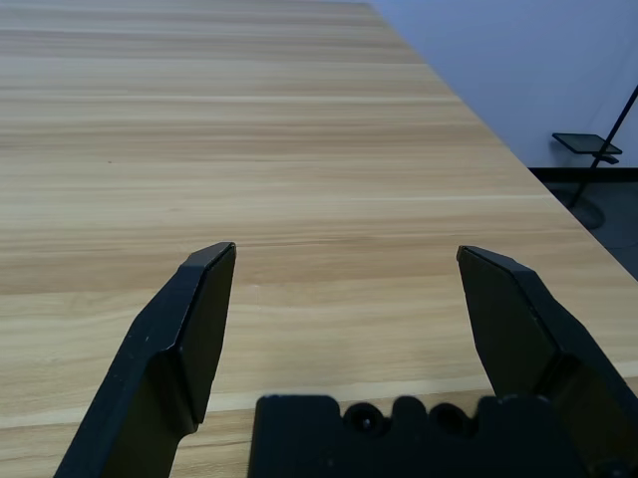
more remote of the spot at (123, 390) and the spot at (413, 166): The spot at (413, 166)
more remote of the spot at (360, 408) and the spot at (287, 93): The spot at (287, 93)
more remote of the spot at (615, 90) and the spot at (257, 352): The spot at (615, 90)
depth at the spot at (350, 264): 253 mm
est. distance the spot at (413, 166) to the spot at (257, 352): 226 mm
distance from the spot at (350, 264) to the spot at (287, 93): 303 mm
